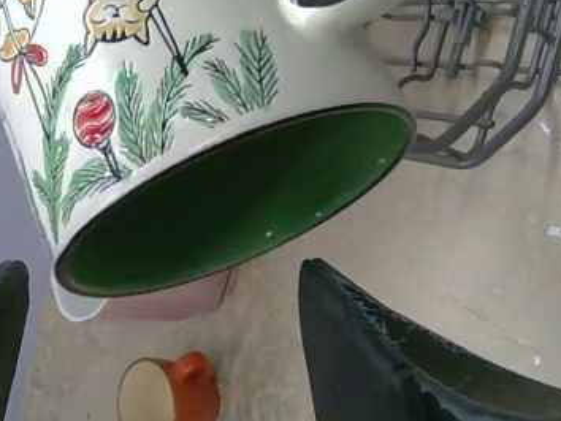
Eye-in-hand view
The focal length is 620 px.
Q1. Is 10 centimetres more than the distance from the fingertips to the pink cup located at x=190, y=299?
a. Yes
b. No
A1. b. No

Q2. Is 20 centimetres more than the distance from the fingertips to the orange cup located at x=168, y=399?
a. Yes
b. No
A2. b. No

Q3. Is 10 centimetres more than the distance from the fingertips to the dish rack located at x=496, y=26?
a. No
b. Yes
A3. a. No

